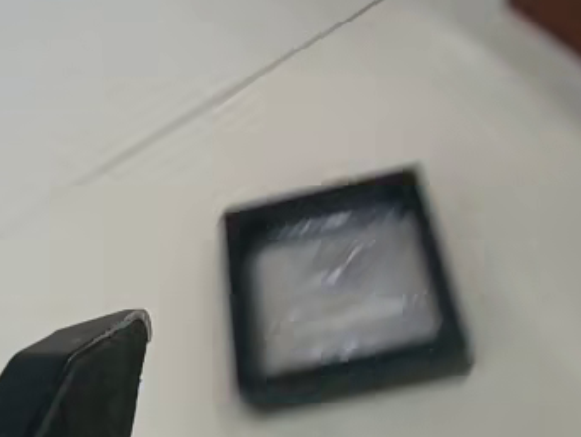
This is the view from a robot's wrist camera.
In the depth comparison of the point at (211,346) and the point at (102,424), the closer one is the point at (102,424).
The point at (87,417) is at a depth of 7 centimeters.
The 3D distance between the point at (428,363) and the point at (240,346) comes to 6 centimeters.
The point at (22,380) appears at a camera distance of 7 centimeters.
